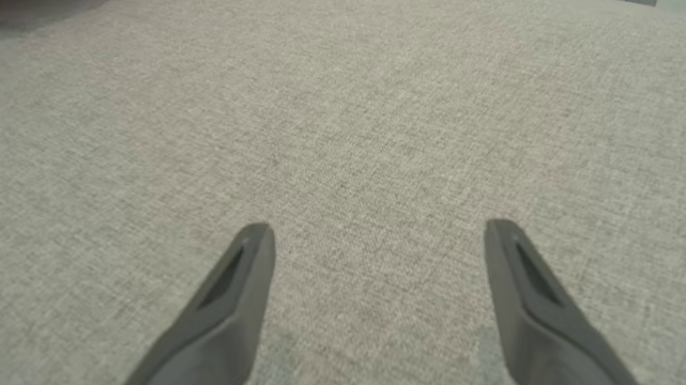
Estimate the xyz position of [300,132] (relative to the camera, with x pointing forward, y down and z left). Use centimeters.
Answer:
(18.1, -2.1, 1.4)

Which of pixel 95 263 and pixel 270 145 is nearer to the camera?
pixel 95 263

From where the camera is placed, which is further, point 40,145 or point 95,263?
point 40,145

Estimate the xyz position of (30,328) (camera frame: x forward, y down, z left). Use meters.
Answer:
(0.131, 0.034, 0.077)

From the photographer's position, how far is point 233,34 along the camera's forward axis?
0.248 m

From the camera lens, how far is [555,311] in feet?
0.259

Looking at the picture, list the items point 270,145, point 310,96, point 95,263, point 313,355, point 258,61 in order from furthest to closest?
point 258,61 > point 310,96 > point 270,145 > point 95,263 > point 313,355

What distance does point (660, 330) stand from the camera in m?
0.114

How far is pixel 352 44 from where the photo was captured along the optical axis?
0.231 meters

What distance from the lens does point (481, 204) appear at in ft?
0.485

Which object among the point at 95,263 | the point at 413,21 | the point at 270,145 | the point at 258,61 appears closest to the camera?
the point at 95,263

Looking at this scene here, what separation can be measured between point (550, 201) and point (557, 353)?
8.1 cm

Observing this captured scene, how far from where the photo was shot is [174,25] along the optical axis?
261mm

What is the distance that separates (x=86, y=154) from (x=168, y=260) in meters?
0.065

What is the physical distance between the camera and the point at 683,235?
13.4cm

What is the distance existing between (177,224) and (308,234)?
0.128ft

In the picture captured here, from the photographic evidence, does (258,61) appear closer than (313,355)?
No

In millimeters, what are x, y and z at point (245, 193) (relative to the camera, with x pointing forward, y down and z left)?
(159, 0, 29)

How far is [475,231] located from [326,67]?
4.17 inches

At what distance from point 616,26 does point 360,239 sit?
18.8 centimetres

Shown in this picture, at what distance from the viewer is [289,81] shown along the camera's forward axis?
0.209 metres

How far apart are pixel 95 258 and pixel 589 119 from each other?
16.0cm

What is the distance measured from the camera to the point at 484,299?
0.124 meters
